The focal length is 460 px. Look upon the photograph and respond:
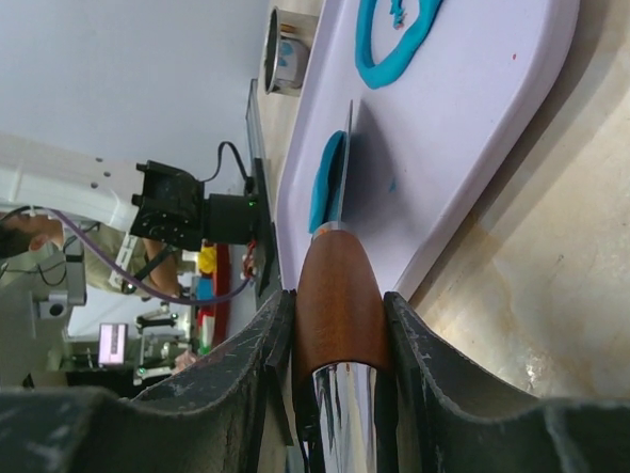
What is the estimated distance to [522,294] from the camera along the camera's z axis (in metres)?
0.13

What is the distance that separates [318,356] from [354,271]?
0.116ft

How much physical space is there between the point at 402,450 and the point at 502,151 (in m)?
0.09

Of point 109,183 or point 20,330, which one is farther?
point 20,330

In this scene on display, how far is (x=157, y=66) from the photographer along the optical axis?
2.472 ft

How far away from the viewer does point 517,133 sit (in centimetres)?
12.6

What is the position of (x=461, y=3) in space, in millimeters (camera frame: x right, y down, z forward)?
(53, -84, 161)

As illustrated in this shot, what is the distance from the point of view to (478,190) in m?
0.14

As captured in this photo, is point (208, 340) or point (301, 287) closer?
point (301, 287)

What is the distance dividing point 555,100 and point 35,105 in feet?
2.76

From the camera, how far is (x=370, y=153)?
0.24 metres

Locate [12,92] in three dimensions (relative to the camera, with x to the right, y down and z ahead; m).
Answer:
(-0.466, -0.222, 0.749)

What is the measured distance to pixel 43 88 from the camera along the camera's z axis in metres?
0.75

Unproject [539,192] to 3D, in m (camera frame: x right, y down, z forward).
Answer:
(0.062, -0.012, 0.122)

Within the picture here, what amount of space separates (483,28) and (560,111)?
0.159 ft

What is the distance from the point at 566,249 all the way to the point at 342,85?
0.712 feet

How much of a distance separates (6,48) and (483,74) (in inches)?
30.76

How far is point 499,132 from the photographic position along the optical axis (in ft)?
0.41

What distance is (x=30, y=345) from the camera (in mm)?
932

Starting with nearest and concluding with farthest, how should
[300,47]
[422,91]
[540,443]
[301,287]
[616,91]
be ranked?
[540,443] → [616,91] → [301,287] → [422,91] → [300,47]

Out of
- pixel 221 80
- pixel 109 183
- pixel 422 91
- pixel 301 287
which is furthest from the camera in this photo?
pixel 221 80

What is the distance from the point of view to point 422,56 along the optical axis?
0.19m

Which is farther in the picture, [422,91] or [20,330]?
[20,330]
